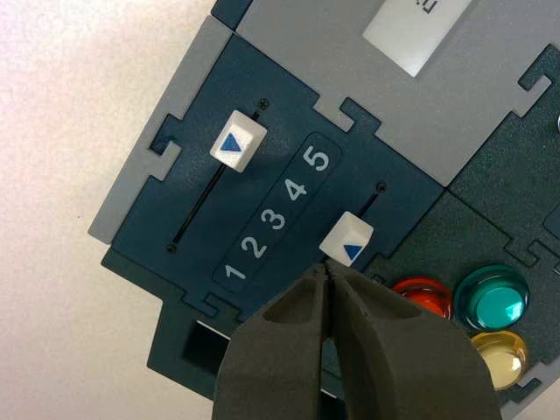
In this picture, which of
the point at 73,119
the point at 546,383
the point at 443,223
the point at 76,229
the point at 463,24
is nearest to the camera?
the point at 463,24

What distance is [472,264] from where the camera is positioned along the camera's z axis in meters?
0.16

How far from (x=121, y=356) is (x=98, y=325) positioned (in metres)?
0.03

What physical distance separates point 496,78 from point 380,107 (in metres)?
0.04

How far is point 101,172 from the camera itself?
0.802 feet

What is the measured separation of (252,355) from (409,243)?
101mm

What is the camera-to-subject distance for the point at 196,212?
0.510ft

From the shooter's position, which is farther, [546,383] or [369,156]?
[546,383]

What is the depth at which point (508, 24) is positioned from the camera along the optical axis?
0.13m

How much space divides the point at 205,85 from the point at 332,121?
49 millimetres

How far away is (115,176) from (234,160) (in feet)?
0.47

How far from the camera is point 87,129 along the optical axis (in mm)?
236

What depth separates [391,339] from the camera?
7.7cm

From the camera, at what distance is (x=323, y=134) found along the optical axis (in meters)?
0.14

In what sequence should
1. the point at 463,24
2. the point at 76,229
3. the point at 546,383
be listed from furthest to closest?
the point at 76,229, the point at 546,383, the point at 463,24

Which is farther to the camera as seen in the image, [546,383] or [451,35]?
[546,383]

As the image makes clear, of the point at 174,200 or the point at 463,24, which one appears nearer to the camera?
the point at 463,24

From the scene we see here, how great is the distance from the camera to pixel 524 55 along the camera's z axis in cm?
13.0

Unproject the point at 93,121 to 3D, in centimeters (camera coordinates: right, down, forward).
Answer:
(-11.2, -5.4, 23.4)

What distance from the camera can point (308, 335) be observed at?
0.267 feet

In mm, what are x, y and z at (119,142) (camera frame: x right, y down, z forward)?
(-98, -42, 238)

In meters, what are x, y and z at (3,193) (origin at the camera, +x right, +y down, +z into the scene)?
(-0.177, -0.010, 0.252)

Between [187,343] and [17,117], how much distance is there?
175 millimetres
